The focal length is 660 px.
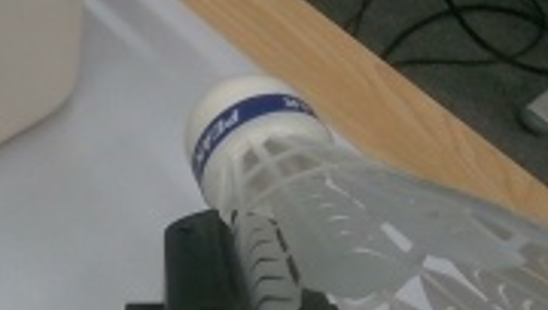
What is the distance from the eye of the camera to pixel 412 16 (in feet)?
5.228

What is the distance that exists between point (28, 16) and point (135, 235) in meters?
0.115

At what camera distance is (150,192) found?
34.1 centimetres

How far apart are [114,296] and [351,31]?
128.0 centimetres

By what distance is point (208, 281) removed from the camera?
0.283 ft

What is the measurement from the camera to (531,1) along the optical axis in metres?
1.723

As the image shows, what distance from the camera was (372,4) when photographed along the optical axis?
5.225 ft

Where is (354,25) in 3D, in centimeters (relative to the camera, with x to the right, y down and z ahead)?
(16.5, -27.5, 152.7)

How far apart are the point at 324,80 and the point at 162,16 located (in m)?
0.114

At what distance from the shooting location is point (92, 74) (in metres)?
0.382

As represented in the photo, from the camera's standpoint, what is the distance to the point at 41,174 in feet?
1.081

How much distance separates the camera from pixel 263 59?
1.506ft

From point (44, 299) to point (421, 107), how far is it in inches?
11.22

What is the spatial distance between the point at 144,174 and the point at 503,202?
0.223 meters

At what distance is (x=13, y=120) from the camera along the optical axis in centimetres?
31.8

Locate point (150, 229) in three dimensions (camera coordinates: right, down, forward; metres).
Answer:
(-0.062, 0.037, 0.327)

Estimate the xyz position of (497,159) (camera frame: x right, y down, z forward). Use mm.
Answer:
(139, 5, 454)
